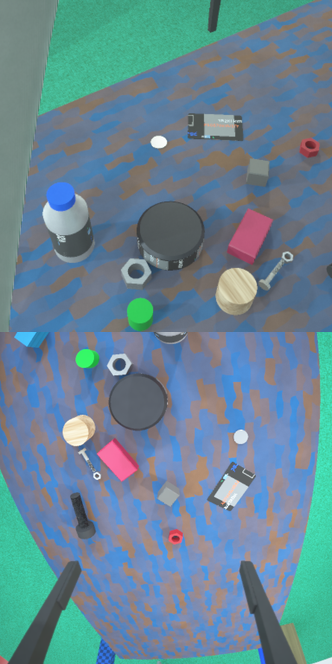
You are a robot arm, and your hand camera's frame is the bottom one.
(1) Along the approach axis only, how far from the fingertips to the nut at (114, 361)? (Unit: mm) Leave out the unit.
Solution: 290
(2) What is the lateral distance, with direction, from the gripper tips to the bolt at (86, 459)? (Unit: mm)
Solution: left by 148
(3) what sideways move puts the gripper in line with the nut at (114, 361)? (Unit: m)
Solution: left by 0.087
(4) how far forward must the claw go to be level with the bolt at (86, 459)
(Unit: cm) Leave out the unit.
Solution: 29.6
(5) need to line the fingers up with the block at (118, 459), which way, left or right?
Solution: left
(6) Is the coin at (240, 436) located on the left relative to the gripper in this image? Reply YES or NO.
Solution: NO
